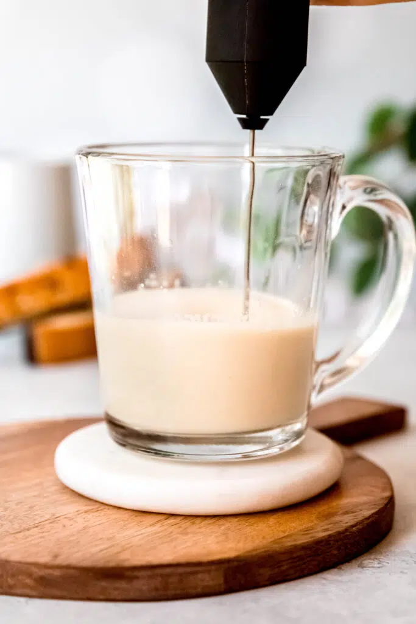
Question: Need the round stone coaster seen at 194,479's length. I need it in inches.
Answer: 4

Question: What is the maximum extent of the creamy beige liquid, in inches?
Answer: 3

